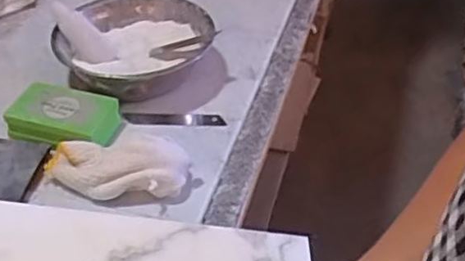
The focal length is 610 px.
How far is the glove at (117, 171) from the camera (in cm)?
52.6
